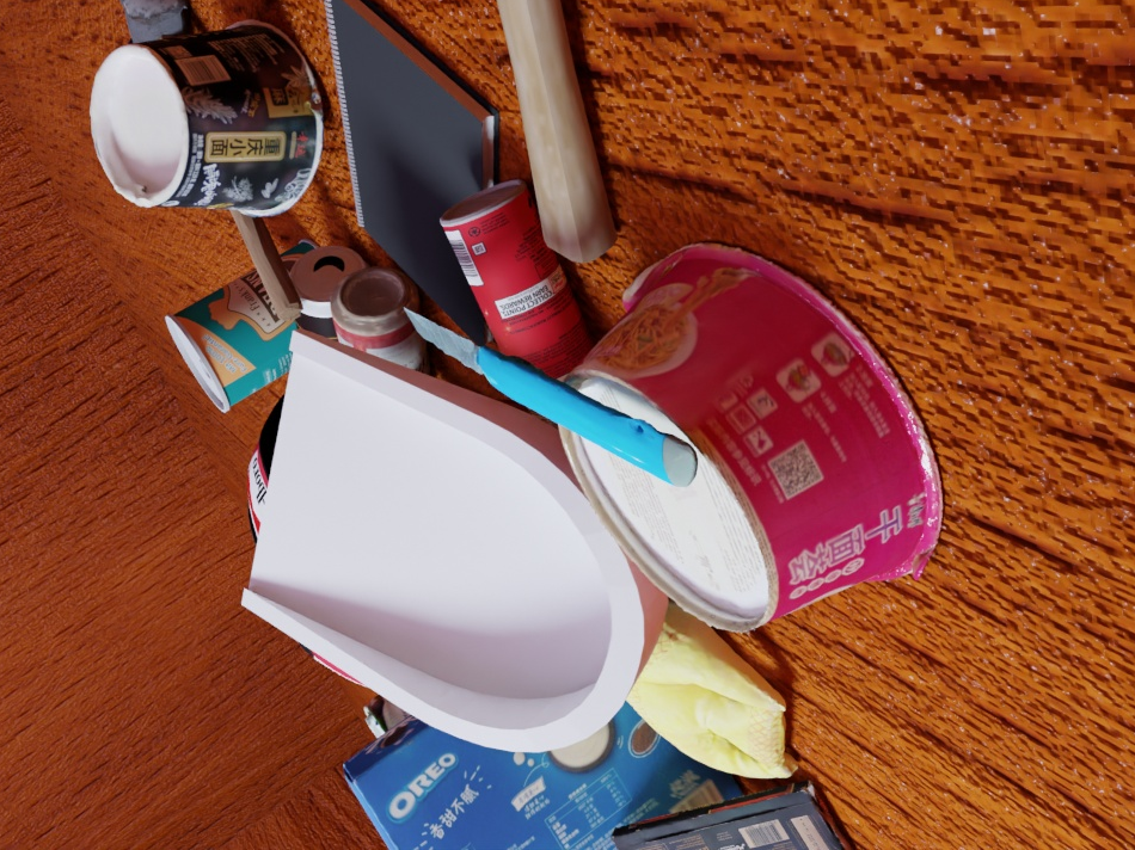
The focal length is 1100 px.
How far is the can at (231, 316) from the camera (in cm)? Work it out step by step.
Edge pixels: (166, 327), (315, 245)
Physical size ≈ 15.4 cm
Size in pixels = √((315 − 166)² + (327 − 245)²) = 170 px
Depth = focal length × physical size ÷ size in pixels = 1100 × 15.4 ÷ 170 = 99.6 cm
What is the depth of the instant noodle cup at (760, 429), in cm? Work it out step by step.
Edge pixels: (674, 251), (893, 579)
Physical size ≈ 17.7 cm
Size in pixels = √((893 − 674)² + (579 − 251)²) = 394 px
Depth = focal length × physical size ÷ size in pixels = 1100 × 17.7 ÷ 394 = 49.4 cm
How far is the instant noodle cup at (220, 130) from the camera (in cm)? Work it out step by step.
Edge pixels: (89, 116), (323, 116)
Physical size ≈ 16.2 cm
Size in pixels = 323 − 89 = 234 px
Depth = focal length × physical size ÷ size in pixels = 1100 × 16.2 ÷ 234 = 76.2 cm
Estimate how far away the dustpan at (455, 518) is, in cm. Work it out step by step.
Edge pixels: (267, 488), (659, 633)
Physical size ≈ 23.9 cm
Size in pixels = √((659 − 267)² + (633 − 488)²) = 418 px
Depth = focal length × physical size ÷ size in pixels = 1100 × 23.9 ÷ 418 = 62.9 cm
